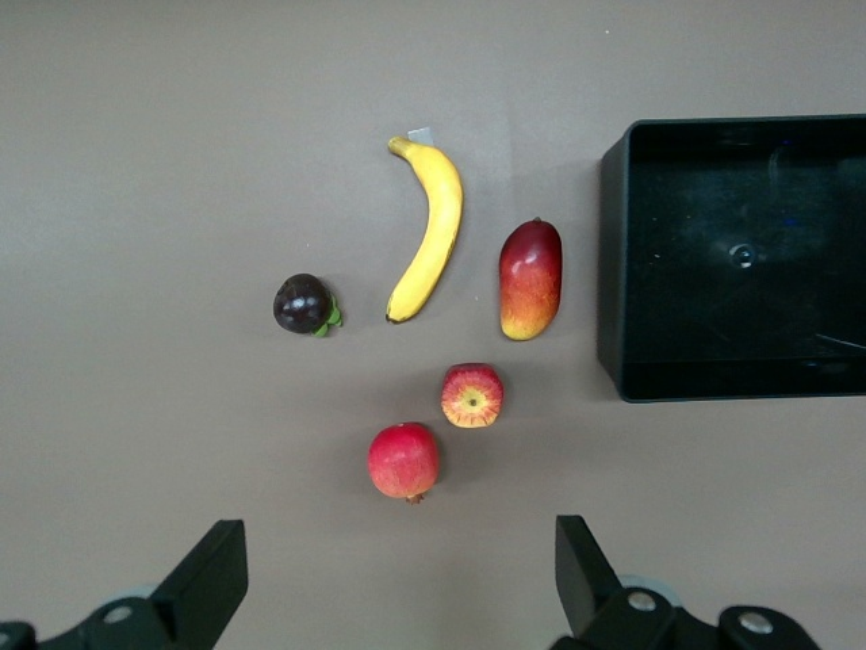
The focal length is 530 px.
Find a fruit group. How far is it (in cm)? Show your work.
Position in the image: (531, 257)
Opposite edges: (531, 221), (531, 337)
Size in the image = 337 - 221 = 116 px
True size ≈ 11.6 cm
Distance from the camera = focal length × true size / size in the image = 530 × 11.6 / 116 = 53.0 cm
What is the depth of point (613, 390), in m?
0.578
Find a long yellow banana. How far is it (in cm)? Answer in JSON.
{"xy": [437, 175], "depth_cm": 52.3}
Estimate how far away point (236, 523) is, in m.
0.145
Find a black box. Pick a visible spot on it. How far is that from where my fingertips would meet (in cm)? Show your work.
Where the fingertips would meet: pixel (404, 529), depth ≈ 16.4 cm
Black box: pixel (732, 244), depth ≈ 54.0 cm
Ahead = object depth - fingertip depth = 54.0 - 16.4 = 37.6 cm
Right of the fingertips ≈ 31.7 cm
Down from the fingertips ≈ -15.2 cm
Straight-line distance = √(ahead² + right² + down²) = √(37.6² + 31.7² + (-15.2)²) = 51.5 cm
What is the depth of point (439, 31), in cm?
52.8
